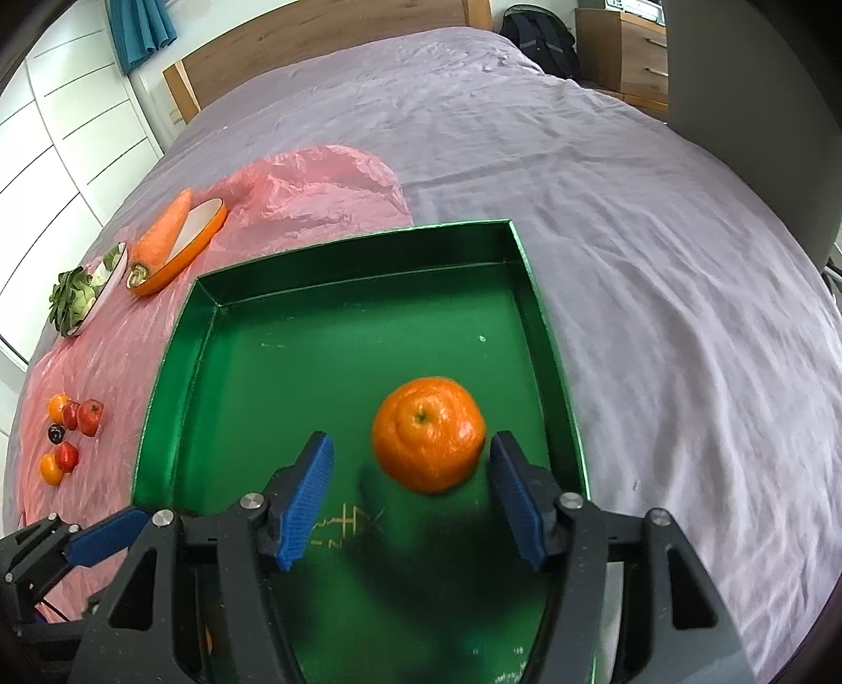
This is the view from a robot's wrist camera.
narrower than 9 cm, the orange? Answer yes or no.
Yes.
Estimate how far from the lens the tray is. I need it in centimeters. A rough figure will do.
19
